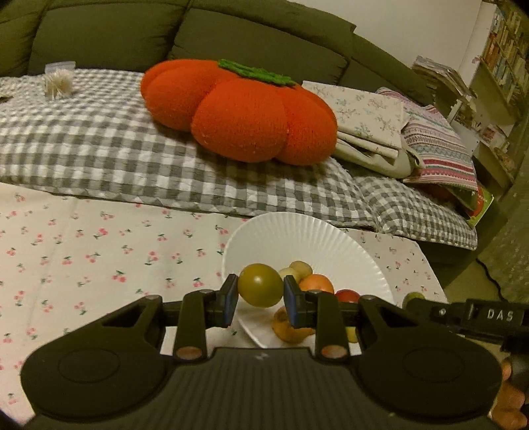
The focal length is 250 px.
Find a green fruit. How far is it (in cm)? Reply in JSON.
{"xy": [260, 285], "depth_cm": 14.9}
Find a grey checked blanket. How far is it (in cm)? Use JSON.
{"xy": [96, 142], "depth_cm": 26.7}
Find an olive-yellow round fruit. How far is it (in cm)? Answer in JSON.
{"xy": [302, 268], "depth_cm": 27.1}
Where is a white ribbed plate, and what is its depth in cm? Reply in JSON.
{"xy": [276, 239], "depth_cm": 29.8}
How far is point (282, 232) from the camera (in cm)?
30.6
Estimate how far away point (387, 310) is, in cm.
8.3
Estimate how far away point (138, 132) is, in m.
0.303
